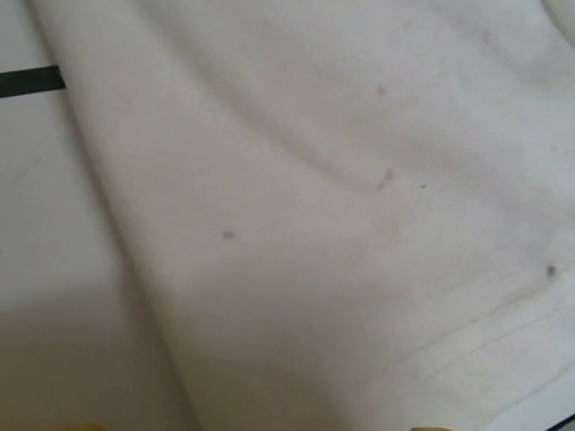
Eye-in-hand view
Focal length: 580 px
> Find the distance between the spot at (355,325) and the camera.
Approx. 114 millimetres.
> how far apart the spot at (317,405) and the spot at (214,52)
Approx. 68 millimetres.
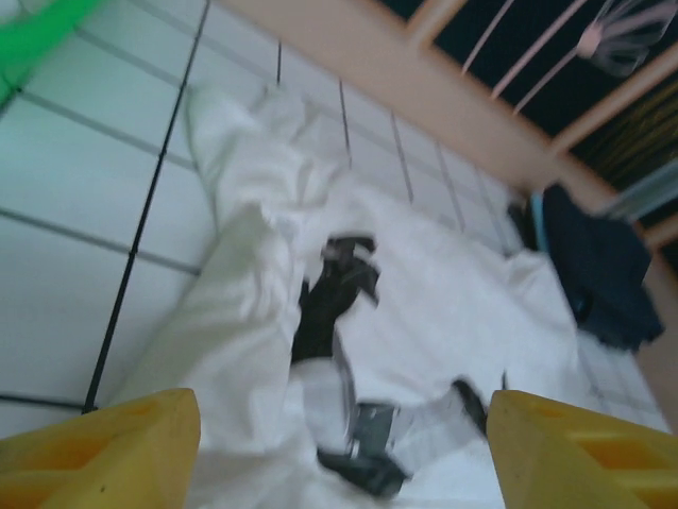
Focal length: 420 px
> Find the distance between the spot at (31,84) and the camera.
Approx. 292 millimetres.
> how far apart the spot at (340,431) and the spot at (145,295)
Approx. 158 millimetres.
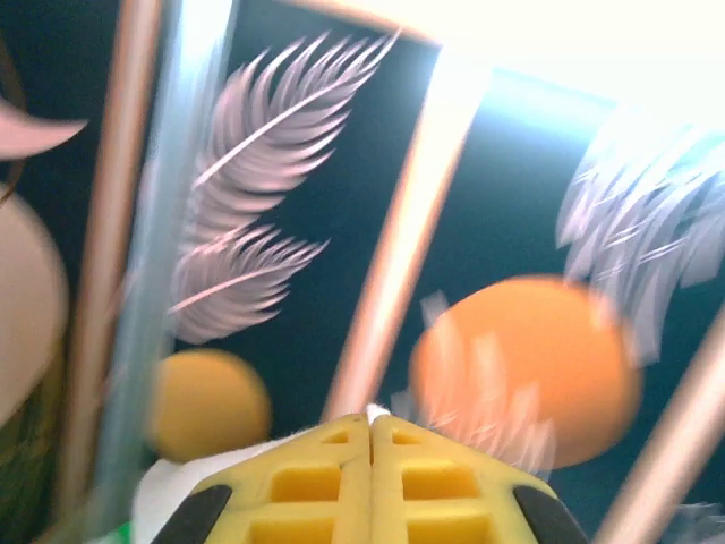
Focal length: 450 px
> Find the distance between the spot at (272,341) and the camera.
Approx. 526 millimetres.
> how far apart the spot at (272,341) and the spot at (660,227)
Approx. 421 millimetres.
